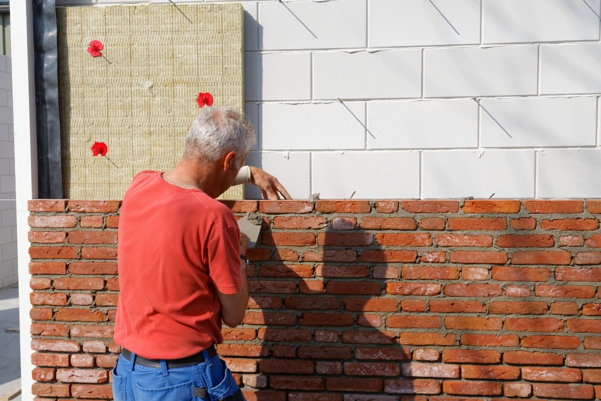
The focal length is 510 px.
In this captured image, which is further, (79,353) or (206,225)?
(79,353)

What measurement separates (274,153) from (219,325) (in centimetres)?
136

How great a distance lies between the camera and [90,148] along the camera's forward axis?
3014 millimetres

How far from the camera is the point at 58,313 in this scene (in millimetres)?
2910

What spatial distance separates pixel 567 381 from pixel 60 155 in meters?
3.08

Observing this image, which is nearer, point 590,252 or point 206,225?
point 206,225

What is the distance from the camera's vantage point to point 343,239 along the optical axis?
2.72m

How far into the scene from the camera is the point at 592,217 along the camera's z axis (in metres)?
2.61

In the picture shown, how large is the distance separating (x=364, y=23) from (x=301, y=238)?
1.27 meters

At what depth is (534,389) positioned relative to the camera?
2666mm

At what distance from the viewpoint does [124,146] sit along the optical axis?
2994 millimetres

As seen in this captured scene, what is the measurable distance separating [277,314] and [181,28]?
5.61 ft

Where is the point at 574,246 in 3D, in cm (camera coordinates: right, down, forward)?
(141, 24, 262)

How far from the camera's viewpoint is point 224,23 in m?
2.90

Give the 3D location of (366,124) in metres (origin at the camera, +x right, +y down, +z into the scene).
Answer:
(0.38, -0.44, 2.93)

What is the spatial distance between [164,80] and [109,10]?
517mm

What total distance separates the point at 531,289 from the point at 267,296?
1385 mm

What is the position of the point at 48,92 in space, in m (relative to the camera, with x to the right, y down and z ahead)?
(-1.48, -0.63, 2.98)

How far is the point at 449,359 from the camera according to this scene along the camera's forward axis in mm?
2686

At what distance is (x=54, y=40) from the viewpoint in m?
2.97
